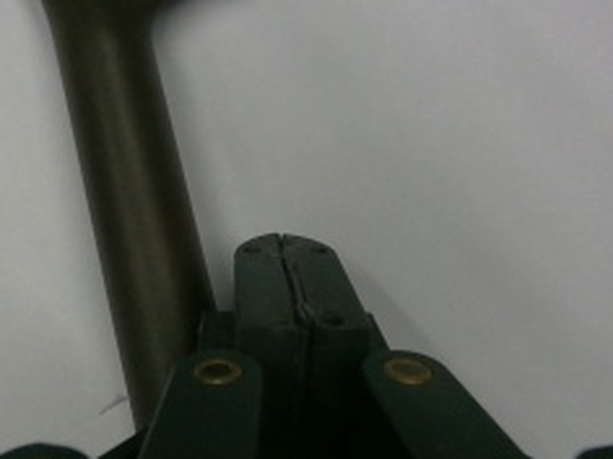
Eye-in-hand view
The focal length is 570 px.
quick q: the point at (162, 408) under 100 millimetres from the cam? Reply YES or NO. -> YES
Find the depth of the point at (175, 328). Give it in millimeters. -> 81 millimetres
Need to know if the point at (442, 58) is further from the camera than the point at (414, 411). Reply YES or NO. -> YES
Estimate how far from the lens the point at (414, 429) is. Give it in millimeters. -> 62 millimetres
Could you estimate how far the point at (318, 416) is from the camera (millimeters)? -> 77 millimetres
